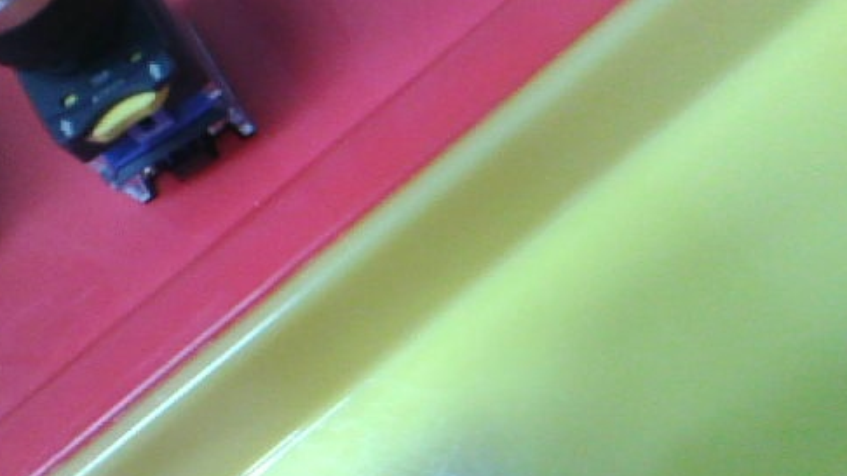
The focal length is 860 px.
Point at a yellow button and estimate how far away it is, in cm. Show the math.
Location: (138, 107)
Endpoints: (90, 139), (166, 87)
Size in pixels = sqrt((166 - 90)^2 + (139 - 87)^2) = 92 px
Real size: about 1.6 cm
Depth = focal length * real size / size in pixels = 860 * 1.6 / 92 = 15.0 cm
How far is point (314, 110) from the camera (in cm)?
18.9
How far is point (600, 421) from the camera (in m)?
0.17
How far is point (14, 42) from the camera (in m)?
0.14
